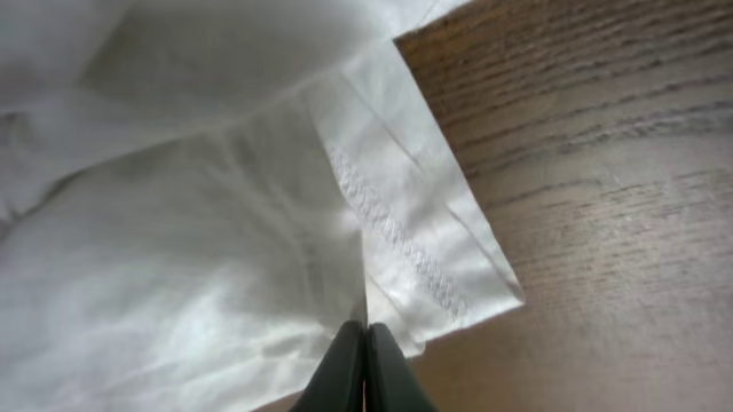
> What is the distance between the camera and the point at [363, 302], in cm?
I'd say 11.8 centimetres.
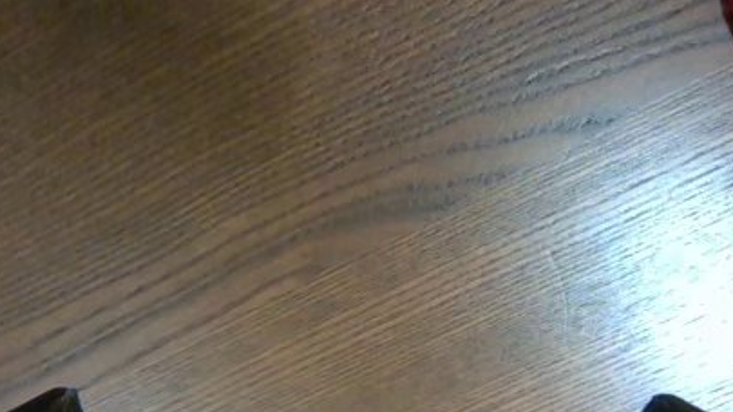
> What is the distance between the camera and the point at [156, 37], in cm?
I'd say 15.9 centimetres.
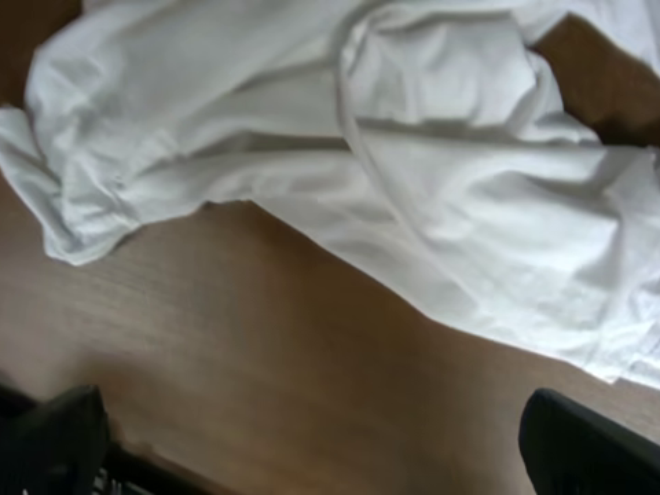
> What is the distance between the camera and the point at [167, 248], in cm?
I'd say 37.0 centimetres.
